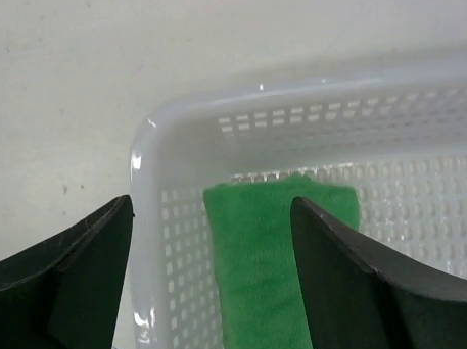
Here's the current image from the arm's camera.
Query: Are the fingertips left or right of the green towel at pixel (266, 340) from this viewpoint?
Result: left
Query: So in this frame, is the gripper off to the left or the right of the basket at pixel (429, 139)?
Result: left
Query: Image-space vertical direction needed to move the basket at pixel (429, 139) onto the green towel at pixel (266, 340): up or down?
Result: down
